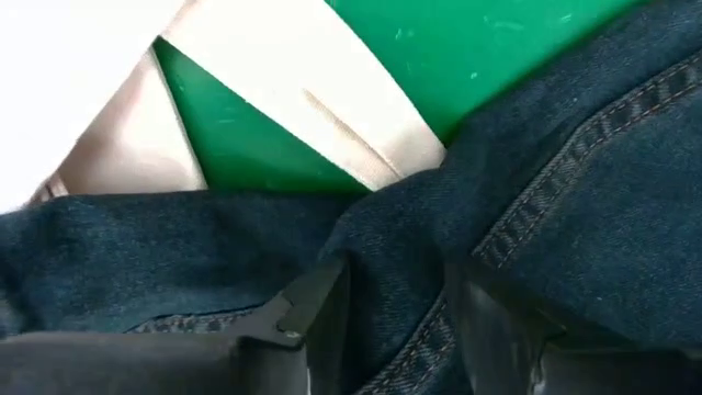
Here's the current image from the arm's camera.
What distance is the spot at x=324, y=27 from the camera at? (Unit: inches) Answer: 4.3 in or so.
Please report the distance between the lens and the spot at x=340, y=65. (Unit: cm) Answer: It's roughly 11.4 cm from the lens.
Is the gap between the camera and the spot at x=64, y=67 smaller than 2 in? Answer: No
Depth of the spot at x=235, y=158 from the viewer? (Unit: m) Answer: The spot at x=235, y=158 sits about 0.135 m away.
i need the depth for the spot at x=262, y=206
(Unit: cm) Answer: 13.3 cm.
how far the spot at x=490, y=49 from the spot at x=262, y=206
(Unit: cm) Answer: approx 9.8 cm
